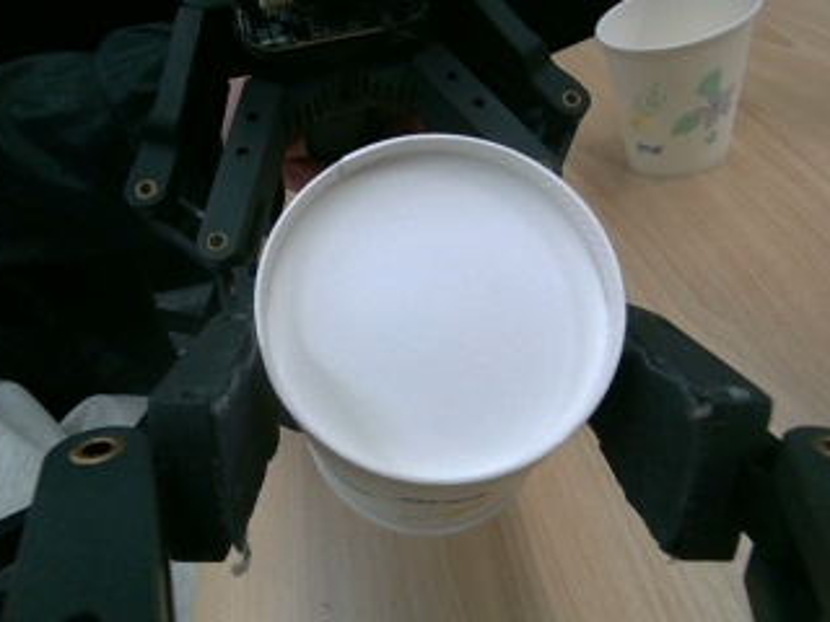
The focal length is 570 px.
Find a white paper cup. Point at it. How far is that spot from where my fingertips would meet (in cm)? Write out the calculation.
Where the fingertips would meet: at (429, 343), depth ≈ 11.2 cm
White paper cup: at (442, 309), depth ≈ 8.5 cm
Forward = object depth - fingertip depth = 8.5 - 11.2 = -2.7 cm
Right of the fingertips ≈ 0.0 cm
Down from the fingertips ≈ -0.7 cm
Straight-line distance = √(forward² + right² + down²) = √((-2.7)² + 0.0² + (-0.7)²) = 2.8 cm
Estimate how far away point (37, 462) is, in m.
0.279
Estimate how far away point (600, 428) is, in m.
0.094
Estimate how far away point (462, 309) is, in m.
0.085
